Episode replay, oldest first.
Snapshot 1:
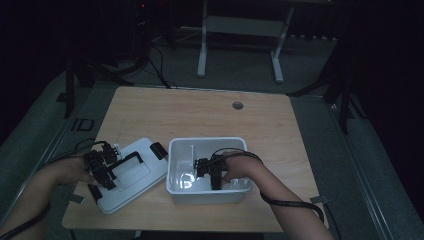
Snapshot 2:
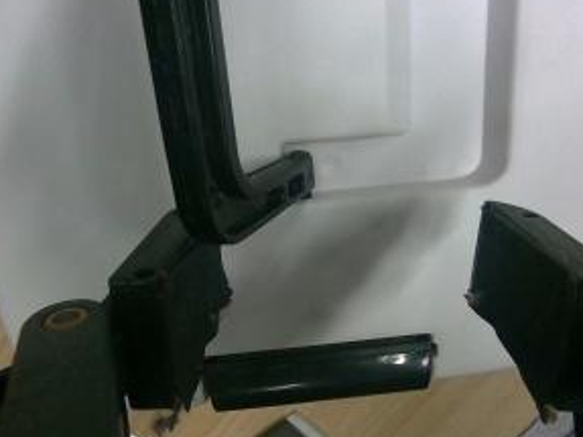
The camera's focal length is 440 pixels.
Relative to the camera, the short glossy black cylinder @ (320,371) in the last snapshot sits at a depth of 133 mm.
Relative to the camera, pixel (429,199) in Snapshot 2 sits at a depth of 122 mm.
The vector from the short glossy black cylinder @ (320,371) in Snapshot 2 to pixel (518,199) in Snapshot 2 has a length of 76 mm.
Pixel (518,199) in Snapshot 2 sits 121 mm from the camera.
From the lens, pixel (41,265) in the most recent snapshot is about 124 mm away.
